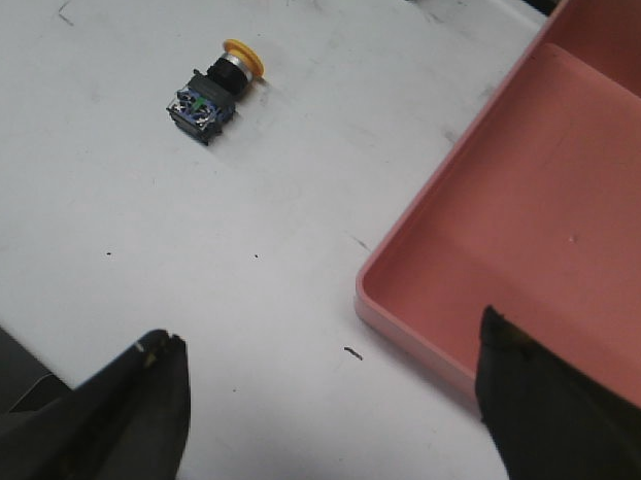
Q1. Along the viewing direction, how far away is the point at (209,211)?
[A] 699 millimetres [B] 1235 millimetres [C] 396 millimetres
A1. [C]

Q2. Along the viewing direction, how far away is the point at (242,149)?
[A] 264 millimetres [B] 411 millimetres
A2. [B]

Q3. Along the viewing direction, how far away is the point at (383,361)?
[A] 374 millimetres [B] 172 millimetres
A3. [A]

